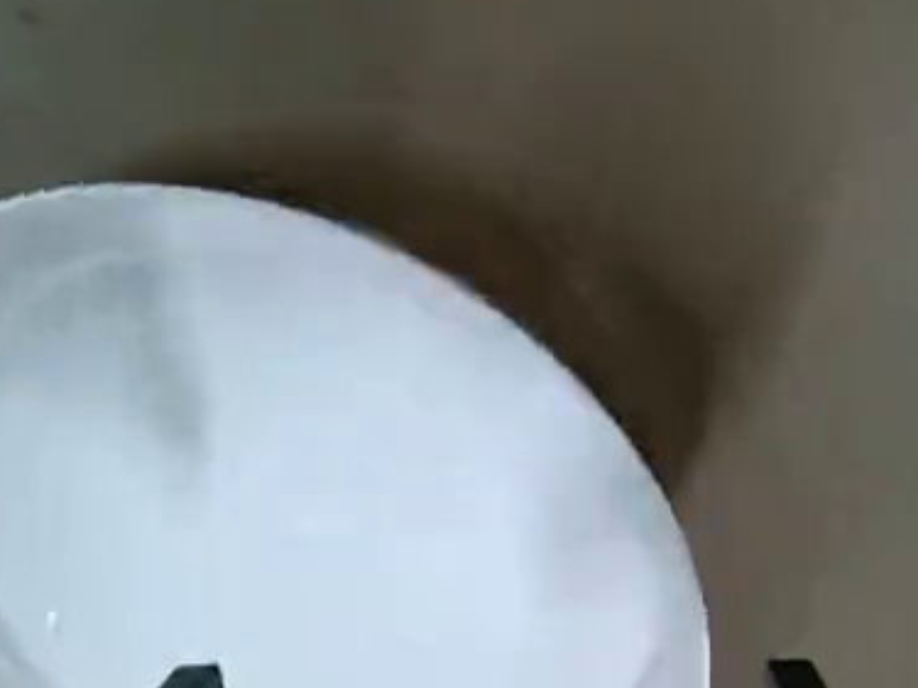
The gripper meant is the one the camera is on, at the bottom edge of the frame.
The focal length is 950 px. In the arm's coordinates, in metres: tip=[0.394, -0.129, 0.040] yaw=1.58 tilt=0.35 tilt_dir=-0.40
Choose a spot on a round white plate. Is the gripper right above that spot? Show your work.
Round white plate: pixel (121, 434)
Where the gripper would land: (540, 537)
Gap right in the image ≈ -0.087 m
Gap up in the image ≈ 0.017 m
Image right, in the arm's axes = (cos(yaw), sin(yaw)) = (cos(1.58), sin(1.58)) = (-0.009, 1.000)
Image up, in the arm's axes = (-sin(yaw), cos(yaw)) = (-1.000, -0.009)
Move = gap right × image right + gap up × image up = -0.087 × (-0.009, 1.000) + 0.017 × (-1.000, -0.009) = (-0.016, -0.087) m
Goal = tip + move = (0.394, -0.129) + (-0.016, -0.087) = (0.378, -0.216) m
Distance to move = √((-0.016)² + (-0.087)²) = 0.088 m
Lined up (within 0.02 m)? 0.088 ≥ 0.02, so no
